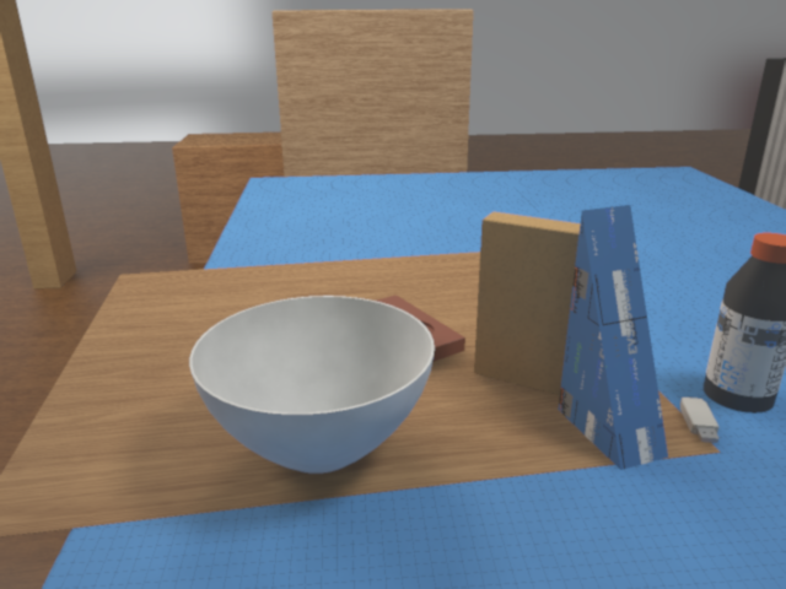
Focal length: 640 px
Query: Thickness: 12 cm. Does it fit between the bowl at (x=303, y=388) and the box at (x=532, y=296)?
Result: No
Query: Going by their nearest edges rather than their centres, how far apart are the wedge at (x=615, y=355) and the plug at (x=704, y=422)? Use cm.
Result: Approx. 3 cm
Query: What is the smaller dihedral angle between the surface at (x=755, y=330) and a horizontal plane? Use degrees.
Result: Approx. 90 deg
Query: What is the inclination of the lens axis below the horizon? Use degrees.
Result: Approx. 24 deg
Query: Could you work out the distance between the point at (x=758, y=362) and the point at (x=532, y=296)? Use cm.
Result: Approx. 17 cm
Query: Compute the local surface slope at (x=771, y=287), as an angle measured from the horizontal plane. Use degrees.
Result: Approx. 63 deg
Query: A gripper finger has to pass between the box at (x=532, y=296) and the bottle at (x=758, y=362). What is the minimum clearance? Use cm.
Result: Approx. 10 cm
